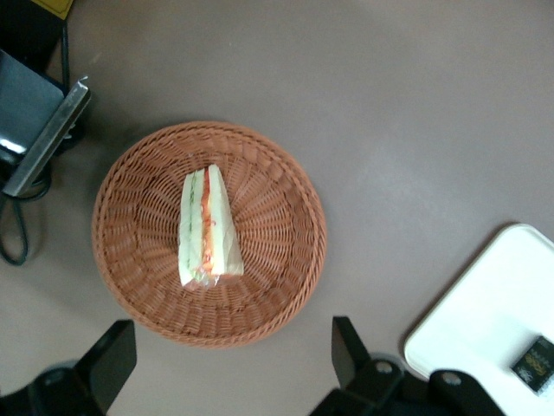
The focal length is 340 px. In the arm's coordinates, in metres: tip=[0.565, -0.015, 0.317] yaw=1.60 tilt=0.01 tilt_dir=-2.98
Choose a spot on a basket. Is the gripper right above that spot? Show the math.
Basket: pixel (286, 285)
Spot straight below the gripper: (269, 218)
Error right in the image ≈ 0.021 m
Error up in the image ≈ -0.093 m
Image right, in the arm's axes = (cos(yaw), sin(yaw)) = (cos(1.60), sin(1.60)) = (-0.029, 1.000)
Image up, in the arm's axes = (-sin(yaw), cos(yaw)) = (-1.000, -0.029)
Move = error right * image right + error up * image up = 0.021 * (-0.029, 1.000) + (-0.093) * (-1.000, -0.029) = (0.092, 0.024) m
New position = tip + move = (0.565, -0.015) + (0.092, 0.024) = (0.657, 0.009) m
Distance to move = sqrt(0.092^2 + 0.024^2) = 0.095 m
Lined up (within 0.02 m)? 0.095 >= 0.02, so no
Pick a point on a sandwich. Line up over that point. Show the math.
Sandwich: pixel (208, 228)
Spot straight below the gripper: (269, 218)
Error right in the image ≈ -0.065 m
Error up in the image ≈ 0.004 m
Image right, in the arm's axes = (cos(yaw), sin(yaw)) = (cos(1.60), sin(1.60)) = (-0.029, 1.000)
Image up, in the arm's axes = (-sin(yaw), cos(yaw)) = (-1.000, -0.029)
Move = error right * image right + error up * image up = -0.065 * (-0.029, 1.000) + 0.004 * (-1.000, -0.029) = (-0.002, -0.065) m
New position = tip + move = (0.565, -0.015) + (-0.002, -0.065) = (0.563, -0.080) m
Distance to move = sqrt((-0.002)^2 + (-0.065)^2) = 0.065 m
Lined up before the move (within 0.02 m)? 0.065 >= 0.02, so no
